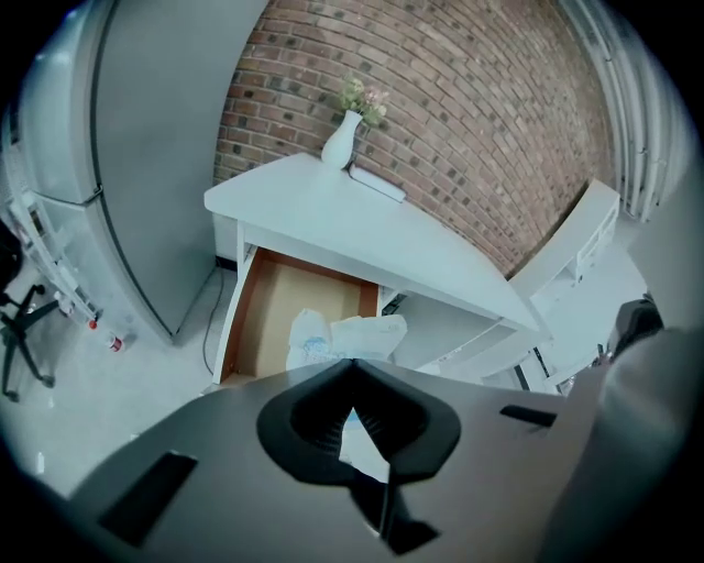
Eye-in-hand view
The 3D distance between point (476, 375) and the crumpled wrapper at pixel (341, 337) comes to 181.9 centimeters.
The range from the camera to the crumpled wrapper at pixel (341, 337) is 12.3 centimeters.
The 3D distance between point (474, 327) and point (219, 329) comes to 121.7 centimeters.
Relative to the camera, point (448, 220) sits at a depth of 85.8 centimeters.
From point (362, 221) to point (448, 220) it is 79.7 centimeters.
Of point (362, 221) and point (342, 350), the one sitting further away is point (362, 221).
